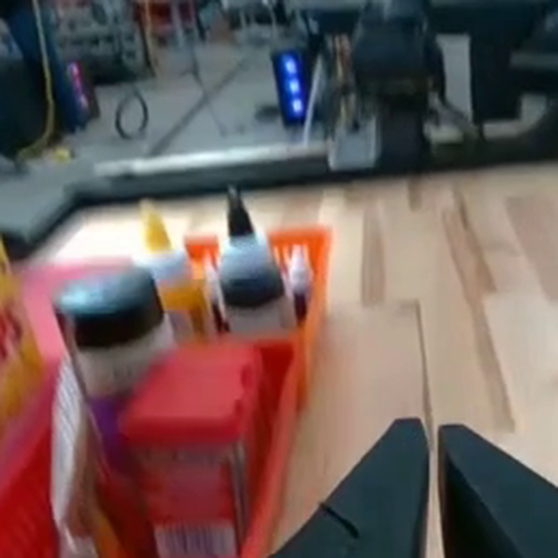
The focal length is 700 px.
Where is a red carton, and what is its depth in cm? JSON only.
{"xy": [192, 417], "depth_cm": 25.2}
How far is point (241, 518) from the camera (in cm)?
26.4
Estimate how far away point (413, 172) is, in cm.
68.7
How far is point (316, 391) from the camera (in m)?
0.41
